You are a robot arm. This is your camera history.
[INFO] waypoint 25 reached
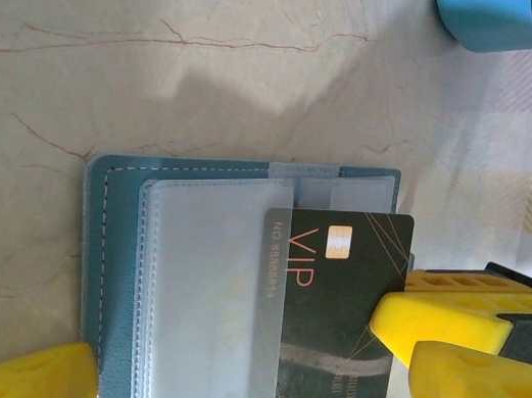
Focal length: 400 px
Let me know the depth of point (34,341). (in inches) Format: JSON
{"estimate_in": 3.3}
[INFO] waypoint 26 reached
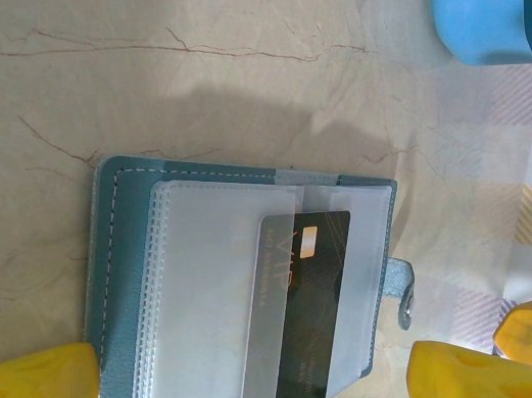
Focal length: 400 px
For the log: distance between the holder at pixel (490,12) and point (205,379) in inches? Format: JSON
{"estimate_in": 8.1}
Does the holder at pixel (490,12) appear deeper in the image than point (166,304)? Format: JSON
{"estimate": true}
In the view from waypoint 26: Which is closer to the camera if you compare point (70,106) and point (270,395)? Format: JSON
{"estimate": "point (70,106)"}
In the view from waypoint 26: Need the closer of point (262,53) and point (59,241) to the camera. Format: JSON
{"estimate": "point (59,241)"}
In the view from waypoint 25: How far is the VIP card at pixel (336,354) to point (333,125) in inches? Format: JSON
{"estimate_in": 3.4}
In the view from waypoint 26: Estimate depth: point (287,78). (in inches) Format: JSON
{"estimate_in": 5.4}
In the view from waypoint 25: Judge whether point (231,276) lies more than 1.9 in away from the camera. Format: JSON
{"estimate": true}
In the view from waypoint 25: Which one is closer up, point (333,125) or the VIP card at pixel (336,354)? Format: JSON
{"estimate": "VIP card at pixel (336,354)"}
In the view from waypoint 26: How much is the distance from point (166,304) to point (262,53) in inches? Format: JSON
{"estimate_in": 3.2}
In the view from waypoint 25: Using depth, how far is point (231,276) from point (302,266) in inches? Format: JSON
{"estimate_in": 1.1}
